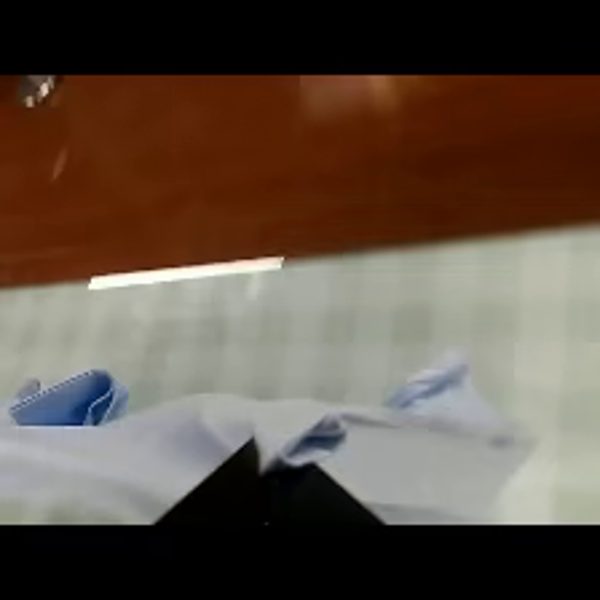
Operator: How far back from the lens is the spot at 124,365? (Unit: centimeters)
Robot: 74.6 centimeters.
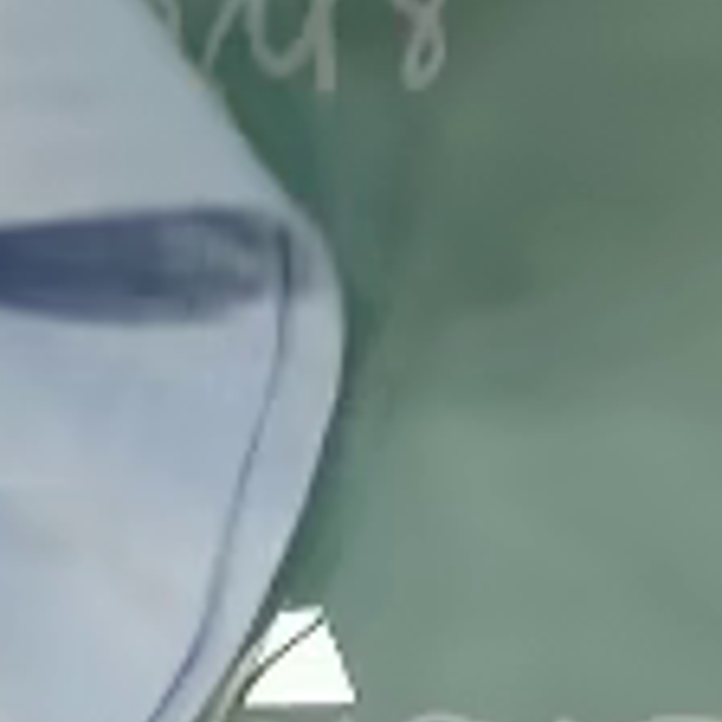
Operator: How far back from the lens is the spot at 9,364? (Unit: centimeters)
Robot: 22.8 centimeters.
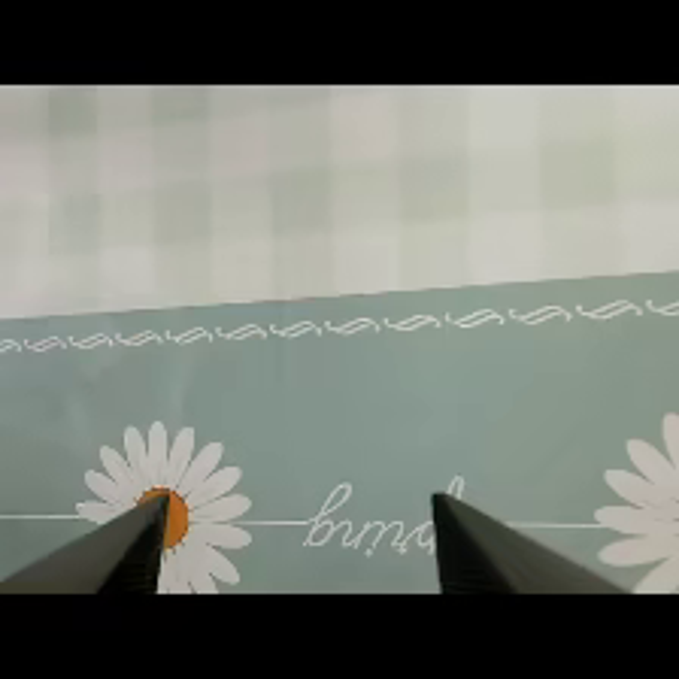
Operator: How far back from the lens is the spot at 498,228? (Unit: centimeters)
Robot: 39.6 centimeters.
